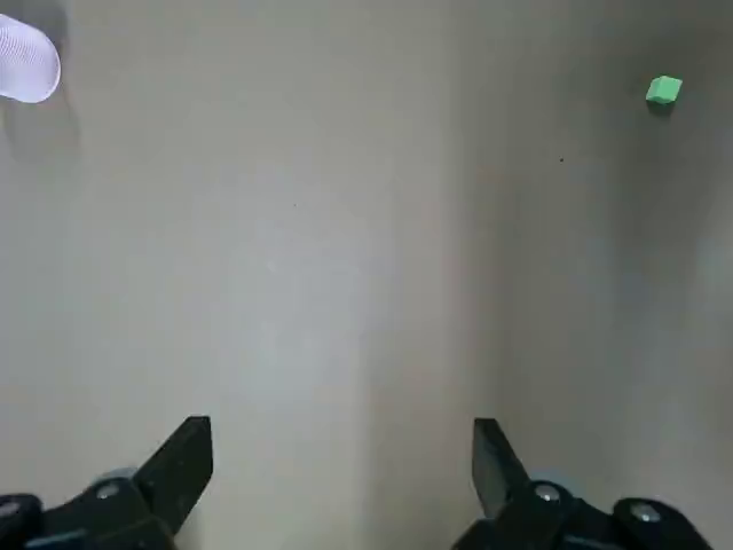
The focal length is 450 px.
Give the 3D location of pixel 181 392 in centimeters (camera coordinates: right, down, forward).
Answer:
(-24.6, 14.6, 58.2)

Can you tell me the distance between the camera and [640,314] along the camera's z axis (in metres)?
0.516

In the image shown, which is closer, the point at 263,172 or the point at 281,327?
the point at 263,172

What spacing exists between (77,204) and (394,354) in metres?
0.429

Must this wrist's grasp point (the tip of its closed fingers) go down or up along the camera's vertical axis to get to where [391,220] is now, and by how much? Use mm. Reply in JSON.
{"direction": "up", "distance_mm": 121}

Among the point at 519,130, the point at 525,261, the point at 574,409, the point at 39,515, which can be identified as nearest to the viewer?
the point at 39,515

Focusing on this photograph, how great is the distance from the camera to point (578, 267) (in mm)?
508

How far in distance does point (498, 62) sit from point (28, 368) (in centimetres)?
70.1

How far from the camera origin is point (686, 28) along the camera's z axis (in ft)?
1.470

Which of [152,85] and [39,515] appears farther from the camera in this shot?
[152,85]

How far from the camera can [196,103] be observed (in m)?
0.502

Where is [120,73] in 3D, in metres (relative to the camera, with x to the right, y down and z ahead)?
(-0.282, -0.237, 0.502)

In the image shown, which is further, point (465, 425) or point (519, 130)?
point (465, 425)

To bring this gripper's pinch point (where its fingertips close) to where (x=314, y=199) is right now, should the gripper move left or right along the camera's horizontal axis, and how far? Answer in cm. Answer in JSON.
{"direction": "left", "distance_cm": 5.4}

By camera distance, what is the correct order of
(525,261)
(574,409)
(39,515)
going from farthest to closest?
(574,409) > (525,261) > (39,515)

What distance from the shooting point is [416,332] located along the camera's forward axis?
0.540m

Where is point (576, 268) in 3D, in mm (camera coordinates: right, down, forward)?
(239, -15, 509)

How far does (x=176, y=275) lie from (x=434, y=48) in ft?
1.304

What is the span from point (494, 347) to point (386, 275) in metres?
0.157

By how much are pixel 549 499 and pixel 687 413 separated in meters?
0.577

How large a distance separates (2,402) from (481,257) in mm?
669

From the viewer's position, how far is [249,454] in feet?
1.953

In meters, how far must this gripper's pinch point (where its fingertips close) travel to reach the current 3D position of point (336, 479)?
0.489

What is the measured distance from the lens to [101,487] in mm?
97

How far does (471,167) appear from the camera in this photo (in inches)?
19.41

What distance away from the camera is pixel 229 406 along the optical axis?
0.581 metres

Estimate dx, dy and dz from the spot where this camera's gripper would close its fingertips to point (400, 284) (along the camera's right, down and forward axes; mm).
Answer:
(46, -47, 373)
